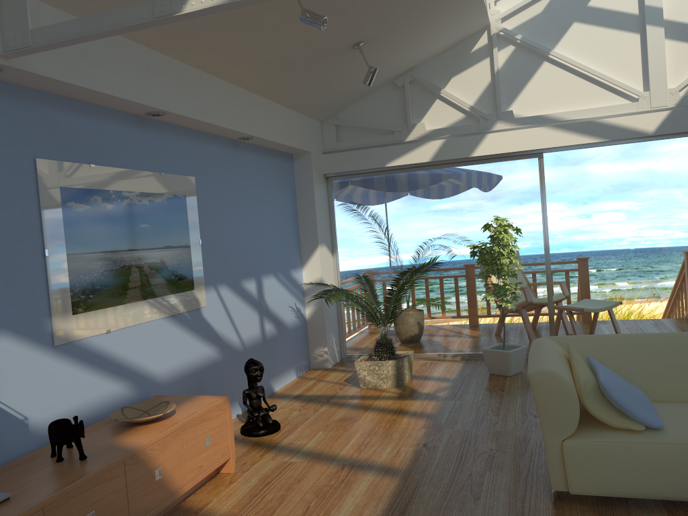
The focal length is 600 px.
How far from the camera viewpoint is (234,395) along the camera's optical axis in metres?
4.64

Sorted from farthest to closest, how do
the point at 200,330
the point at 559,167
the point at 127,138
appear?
the point at 559,167 > the point at 200,330 > the point at 127,138

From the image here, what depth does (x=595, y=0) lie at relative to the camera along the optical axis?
544 cm

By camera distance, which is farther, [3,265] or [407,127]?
[407,127]

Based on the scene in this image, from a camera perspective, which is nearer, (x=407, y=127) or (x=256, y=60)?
(x=256, y=60)

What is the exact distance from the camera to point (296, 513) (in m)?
2.94

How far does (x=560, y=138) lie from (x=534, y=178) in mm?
438

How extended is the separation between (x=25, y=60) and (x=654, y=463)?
3318mm

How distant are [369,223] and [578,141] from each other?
2173mm

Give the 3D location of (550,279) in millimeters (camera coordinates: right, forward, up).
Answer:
(1984, 5721, -210)

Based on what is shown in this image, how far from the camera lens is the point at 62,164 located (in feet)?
10.2

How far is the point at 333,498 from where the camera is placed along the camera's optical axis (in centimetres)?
307

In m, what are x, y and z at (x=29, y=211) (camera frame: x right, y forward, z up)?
(-1.53, 2.90, 0.23)

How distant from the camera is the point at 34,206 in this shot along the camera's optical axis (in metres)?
2.92

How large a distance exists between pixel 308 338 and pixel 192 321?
2113 millimetres

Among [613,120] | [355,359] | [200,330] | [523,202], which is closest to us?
[200,330]

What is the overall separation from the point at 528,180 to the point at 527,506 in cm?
362

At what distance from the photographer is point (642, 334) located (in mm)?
3371

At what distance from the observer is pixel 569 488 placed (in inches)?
108

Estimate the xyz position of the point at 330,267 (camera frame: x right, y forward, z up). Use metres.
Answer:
(-0.14, 6.32, -0.10)

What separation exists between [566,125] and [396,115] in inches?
64.5

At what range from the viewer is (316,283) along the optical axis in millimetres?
5493

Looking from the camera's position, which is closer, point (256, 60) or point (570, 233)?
point (256, 60)
